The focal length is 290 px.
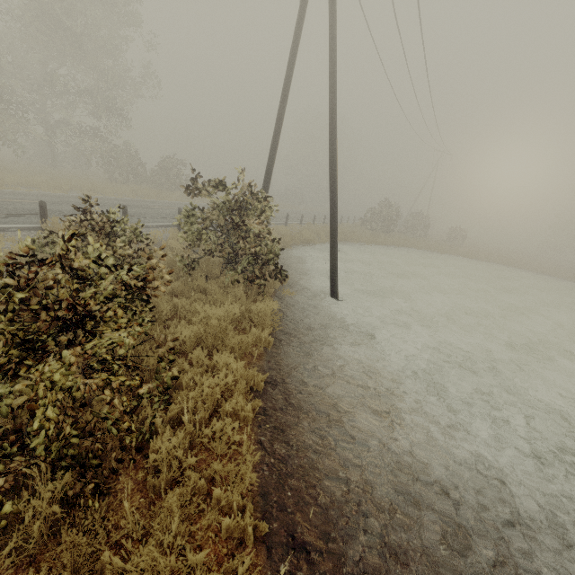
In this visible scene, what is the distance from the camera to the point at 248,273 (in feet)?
27.5

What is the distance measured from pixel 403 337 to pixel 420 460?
14.2 ft

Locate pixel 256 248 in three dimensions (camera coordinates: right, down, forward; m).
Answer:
(-0.80, -1.00, 7.38)

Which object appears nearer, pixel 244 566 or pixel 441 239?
pixel 244 566

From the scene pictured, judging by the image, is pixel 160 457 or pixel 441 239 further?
pixel 441 239

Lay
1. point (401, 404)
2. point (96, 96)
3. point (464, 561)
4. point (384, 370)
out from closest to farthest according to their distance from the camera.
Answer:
point (464, 561)
point (401, 404)
point (384, 370)
point (96, 96)

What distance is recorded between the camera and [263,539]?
8.97 ft

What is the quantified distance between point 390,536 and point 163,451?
2.51 metres

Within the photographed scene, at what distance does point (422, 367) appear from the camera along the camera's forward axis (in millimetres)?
6641

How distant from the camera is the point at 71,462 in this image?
239 centimetres

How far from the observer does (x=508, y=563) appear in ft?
9.95

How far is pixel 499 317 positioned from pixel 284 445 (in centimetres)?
1219

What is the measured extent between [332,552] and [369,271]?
517 inches

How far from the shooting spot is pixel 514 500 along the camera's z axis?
12.4ft

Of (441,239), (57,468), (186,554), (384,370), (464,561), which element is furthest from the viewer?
(441,239)

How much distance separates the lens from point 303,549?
273 centimetres

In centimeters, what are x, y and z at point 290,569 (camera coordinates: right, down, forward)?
(3, 252, 257)

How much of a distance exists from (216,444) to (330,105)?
914cm

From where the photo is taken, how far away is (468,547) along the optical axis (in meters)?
3.10

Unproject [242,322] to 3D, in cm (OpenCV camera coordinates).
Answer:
(-105, 82, 668)

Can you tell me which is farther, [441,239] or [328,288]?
[441,239]
